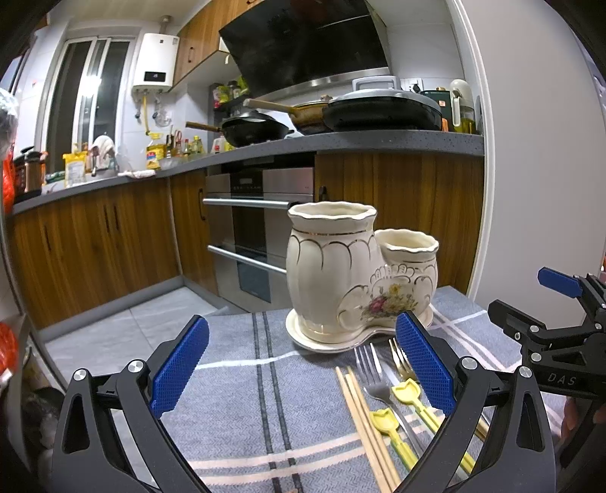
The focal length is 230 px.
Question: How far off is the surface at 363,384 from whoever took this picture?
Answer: 194 mm

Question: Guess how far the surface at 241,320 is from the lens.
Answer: 296 mm

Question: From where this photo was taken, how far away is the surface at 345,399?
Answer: 179 mm

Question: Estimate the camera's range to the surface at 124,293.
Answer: 1094 mm

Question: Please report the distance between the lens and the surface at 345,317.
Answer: 210 mm

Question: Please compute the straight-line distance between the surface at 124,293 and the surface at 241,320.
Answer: 1289 mm

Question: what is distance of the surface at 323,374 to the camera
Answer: 210 mm

